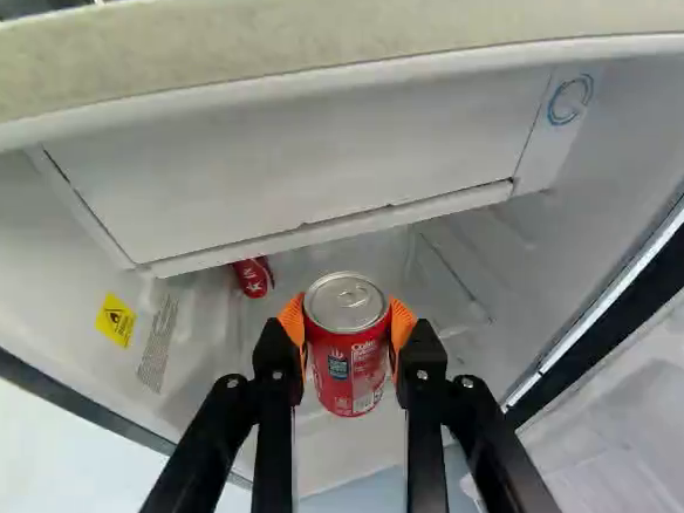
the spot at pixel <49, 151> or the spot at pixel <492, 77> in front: the spot at pixel <49, 151>
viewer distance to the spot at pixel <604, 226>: 23.8 cm
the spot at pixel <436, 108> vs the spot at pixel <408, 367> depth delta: 6.3 cm
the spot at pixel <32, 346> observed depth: 14.0 cm
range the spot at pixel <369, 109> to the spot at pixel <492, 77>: 8.8 cm
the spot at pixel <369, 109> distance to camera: 17.8 cm
